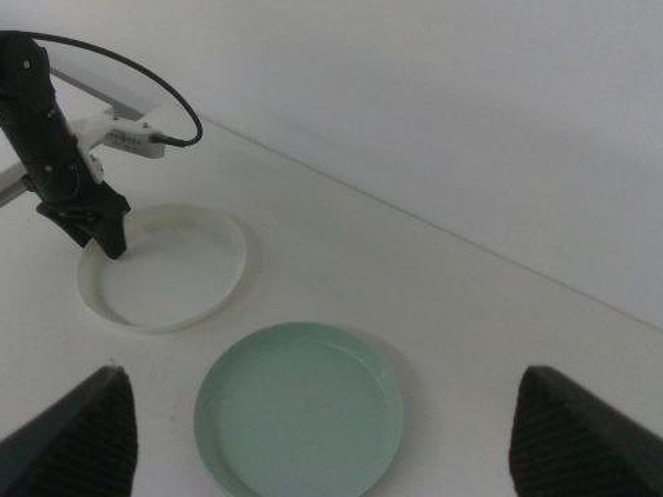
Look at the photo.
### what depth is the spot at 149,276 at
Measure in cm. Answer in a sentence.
The camera sees the spot at 149,276 at a depth of 69.4 centimetres.

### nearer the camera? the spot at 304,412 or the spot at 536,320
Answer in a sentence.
Weighing the spot at 304,412 against the spot at 536,320 for camera distance, the nearer is the spot at 304,412.

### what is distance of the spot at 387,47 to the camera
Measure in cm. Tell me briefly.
The depth of the spot at 387,47 is 64.0 centimetres.

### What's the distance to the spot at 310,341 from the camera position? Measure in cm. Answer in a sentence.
The spot at 310,341 lies at roughly 62.8 centimetres from the camera.

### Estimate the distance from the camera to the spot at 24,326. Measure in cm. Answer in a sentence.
The spot at 24,326 has a depth from the camera of 63.7 centimetres.

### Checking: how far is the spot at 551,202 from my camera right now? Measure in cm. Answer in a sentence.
From the lens, the spot at 551,202 is about 64.1 centimetres away.

